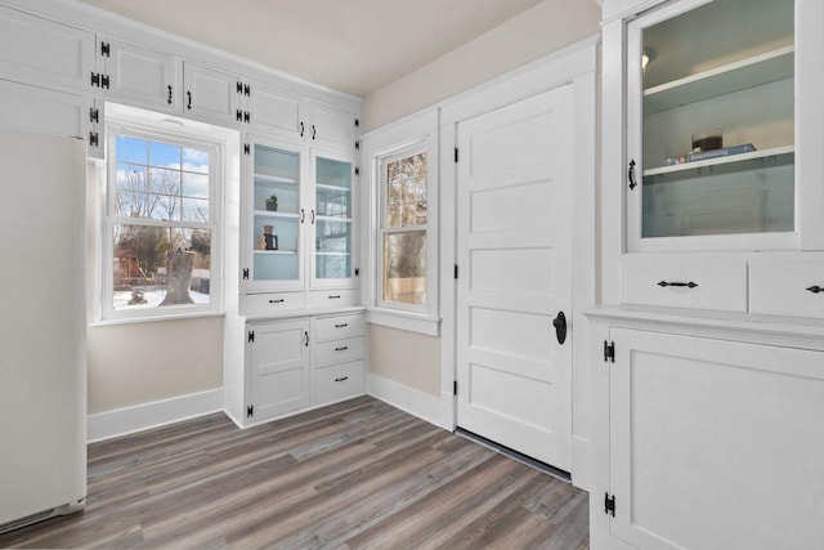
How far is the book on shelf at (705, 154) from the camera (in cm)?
153.6
